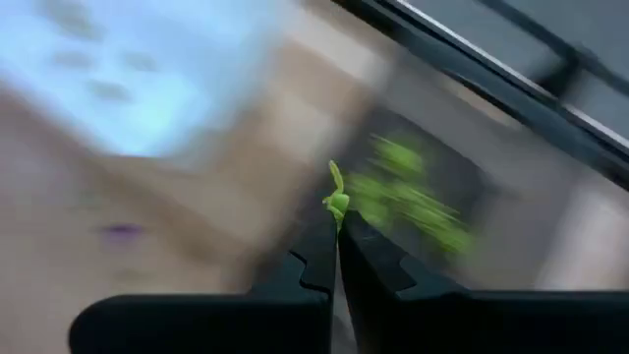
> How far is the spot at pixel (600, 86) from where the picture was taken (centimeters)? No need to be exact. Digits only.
28
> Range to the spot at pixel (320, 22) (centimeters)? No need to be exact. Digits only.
28
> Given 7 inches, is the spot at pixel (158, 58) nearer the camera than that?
no
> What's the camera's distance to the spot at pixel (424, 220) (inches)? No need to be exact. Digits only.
10
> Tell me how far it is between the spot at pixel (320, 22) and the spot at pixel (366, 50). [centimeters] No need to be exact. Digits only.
5
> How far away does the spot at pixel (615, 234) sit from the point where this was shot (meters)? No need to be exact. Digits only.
0.26
